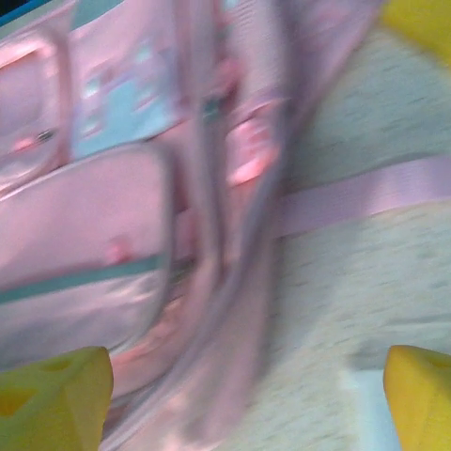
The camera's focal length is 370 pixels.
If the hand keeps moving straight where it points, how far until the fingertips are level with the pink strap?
Around 13.9 cm.
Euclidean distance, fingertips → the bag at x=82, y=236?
Around 19.9 cm.
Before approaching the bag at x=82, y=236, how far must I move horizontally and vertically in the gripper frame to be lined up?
11.3 cm left and 4.5 cm down.
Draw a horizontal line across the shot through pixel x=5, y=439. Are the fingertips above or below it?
Above.
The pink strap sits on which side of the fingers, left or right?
Right.
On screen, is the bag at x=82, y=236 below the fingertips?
No.
